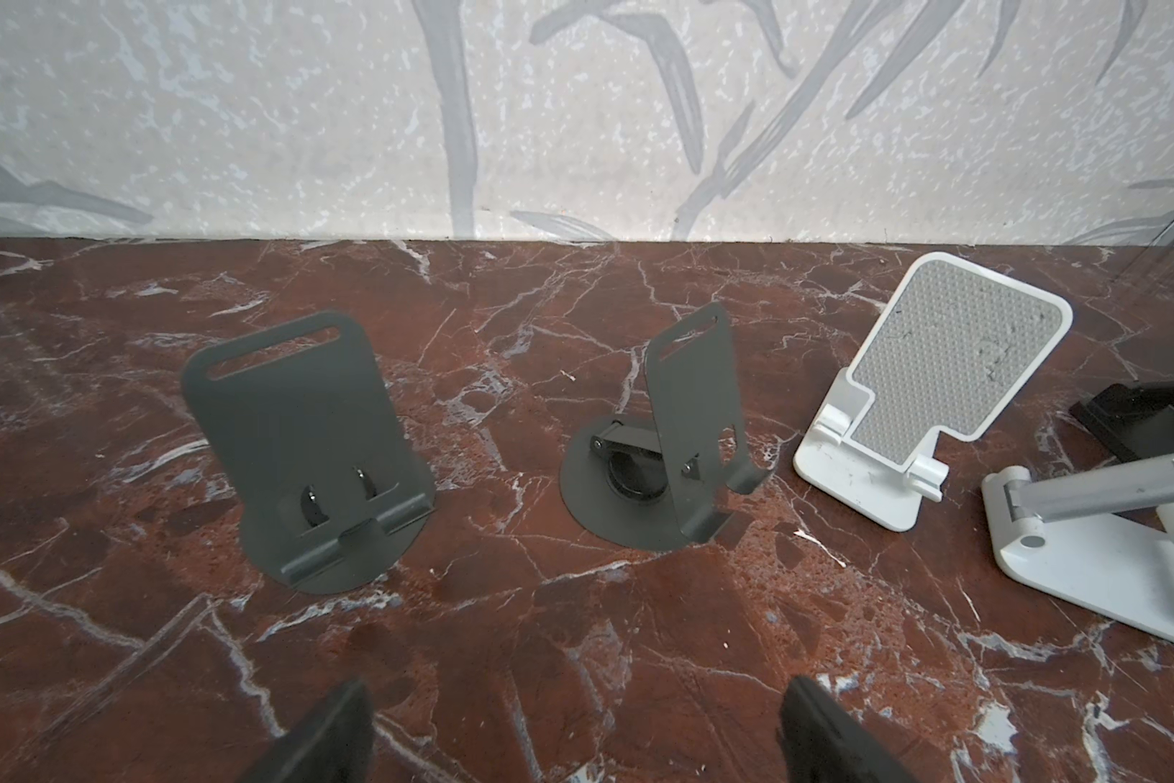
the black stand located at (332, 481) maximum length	4.3 in
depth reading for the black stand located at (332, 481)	7.3 in
